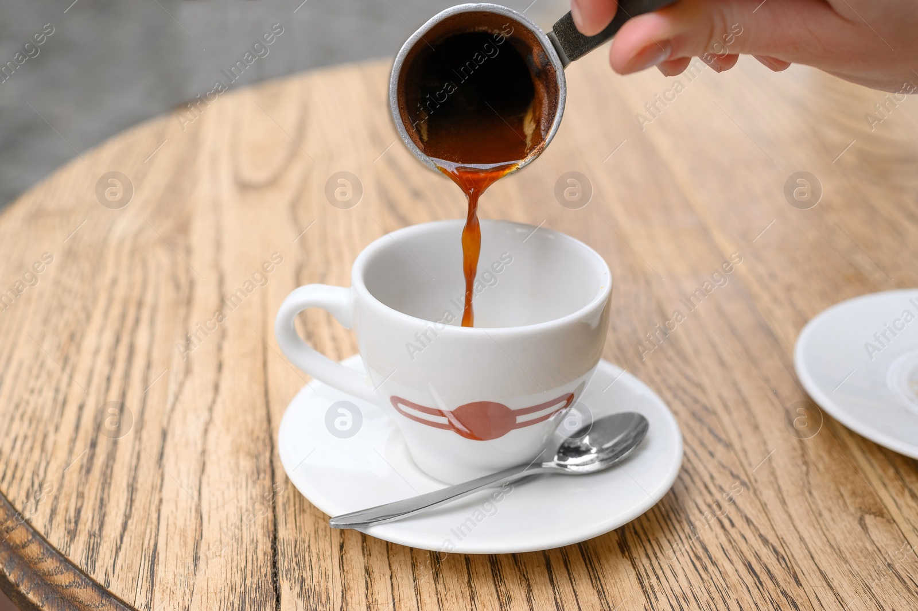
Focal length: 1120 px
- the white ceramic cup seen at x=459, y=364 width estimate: 94 millimeters
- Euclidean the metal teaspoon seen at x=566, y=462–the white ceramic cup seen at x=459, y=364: 62 millimeters
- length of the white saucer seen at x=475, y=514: 141 millimeters
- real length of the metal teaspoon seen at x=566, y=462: 122 millimeters
